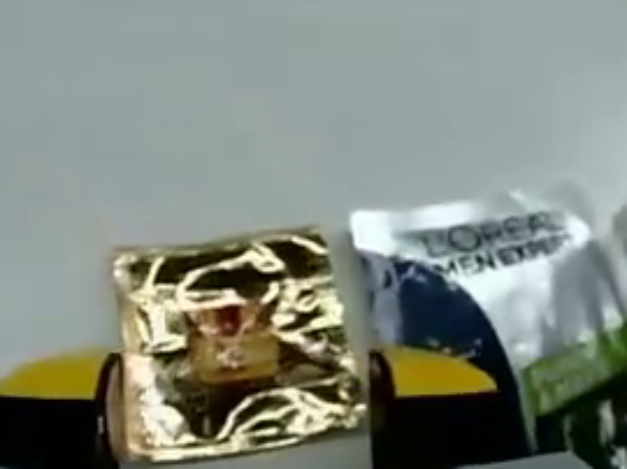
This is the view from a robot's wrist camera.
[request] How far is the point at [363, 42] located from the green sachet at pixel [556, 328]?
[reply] Around 14.4 centimeters, point to point.
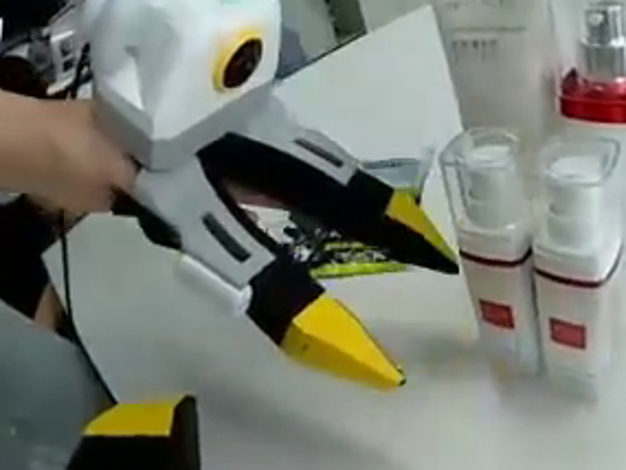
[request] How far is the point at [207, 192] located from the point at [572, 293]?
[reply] Around 14.4 centimeters, point to point.
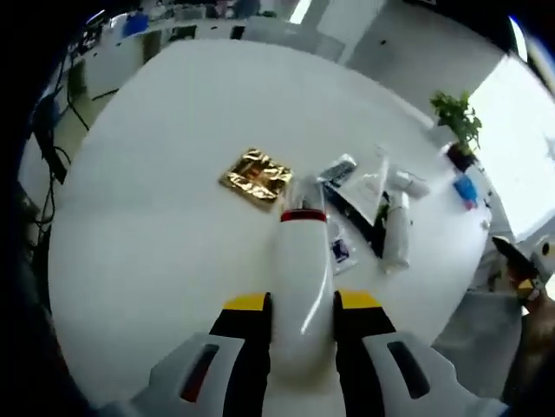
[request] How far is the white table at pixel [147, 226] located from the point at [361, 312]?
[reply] Around 17.7 centimeters, point to point.
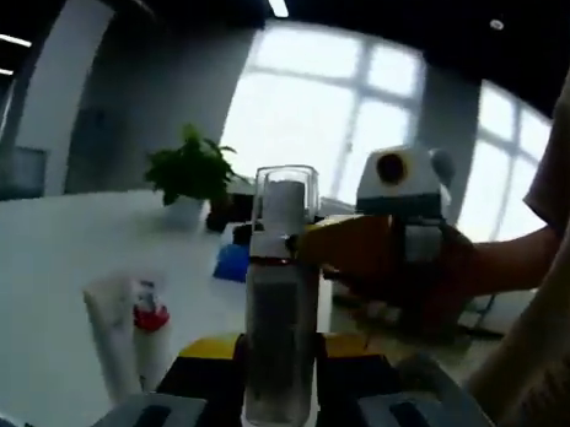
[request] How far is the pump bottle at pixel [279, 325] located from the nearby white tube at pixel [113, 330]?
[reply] Around 15.9 centimeters, point to point.
